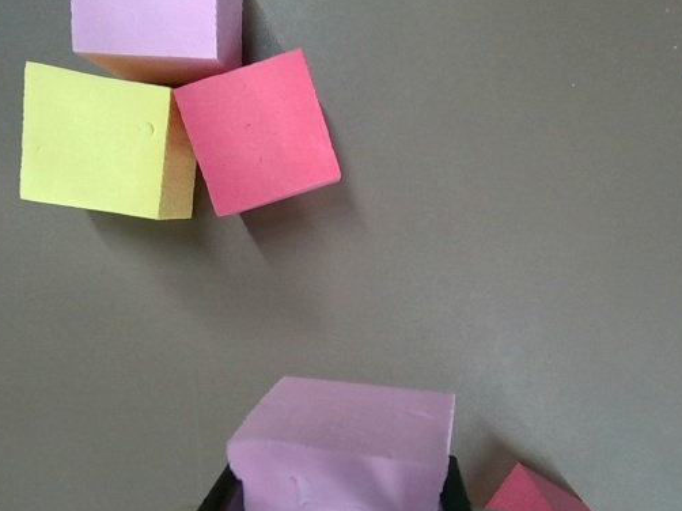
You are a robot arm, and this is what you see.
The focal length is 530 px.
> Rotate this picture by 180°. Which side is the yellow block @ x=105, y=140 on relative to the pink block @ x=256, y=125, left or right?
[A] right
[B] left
[A]
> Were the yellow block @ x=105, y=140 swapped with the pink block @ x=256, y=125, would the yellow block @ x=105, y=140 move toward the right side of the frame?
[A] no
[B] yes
[B]
